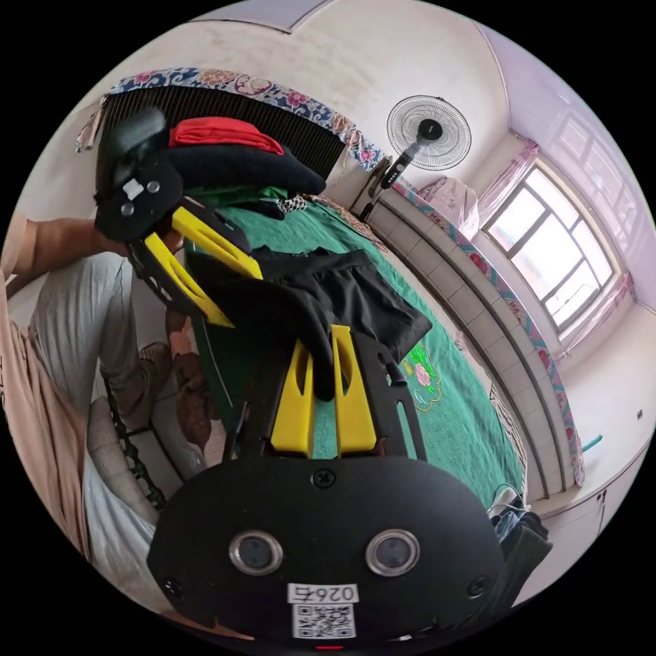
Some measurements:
Is point (306, 190) more in the foreground than point (346, 230)? Reply YES or NO.
YES.
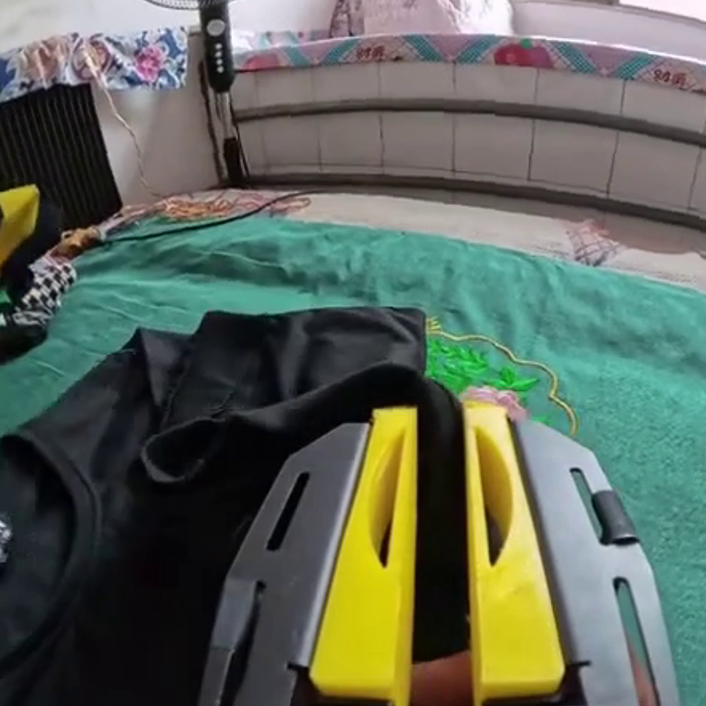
Is point (246, 304) more in the foreground than point (259, 51)? Reply YES or NO.
YES.
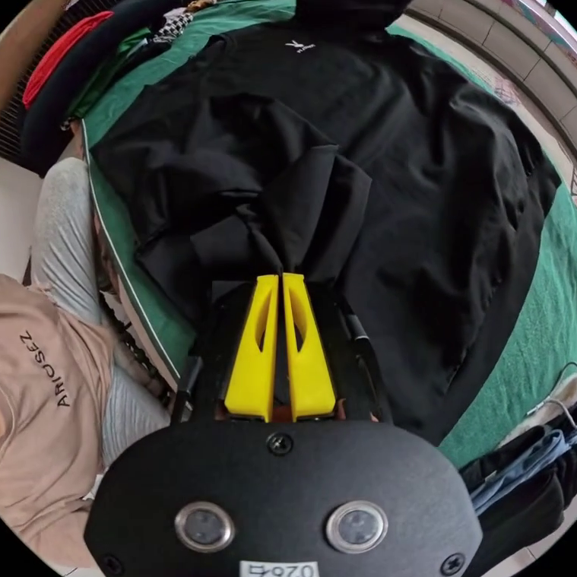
Is point (178, 296) more in the foreground than point (325, 387)? Reply YES or NO.
NO.
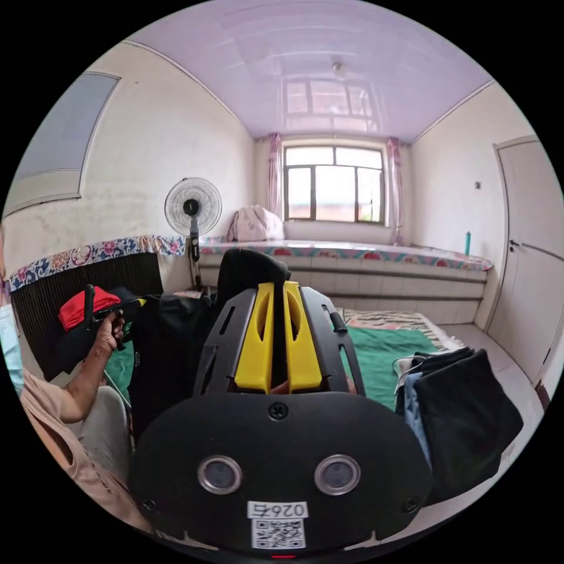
Is point (273, 205) more in the foreground than point (217, 178)? Reply YES or NO.
NO.
